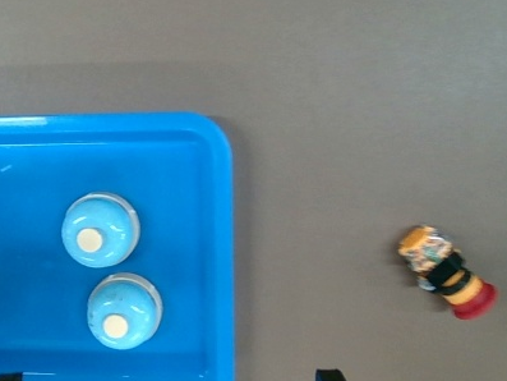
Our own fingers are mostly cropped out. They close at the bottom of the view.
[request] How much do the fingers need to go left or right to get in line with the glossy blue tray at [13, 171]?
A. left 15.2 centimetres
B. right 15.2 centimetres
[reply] A
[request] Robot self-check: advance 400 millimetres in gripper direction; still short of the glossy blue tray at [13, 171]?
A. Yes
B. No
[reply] B
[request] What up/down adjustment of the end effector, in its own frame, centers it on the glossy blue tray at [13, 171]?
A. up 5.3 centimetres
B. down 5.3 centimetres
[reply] A
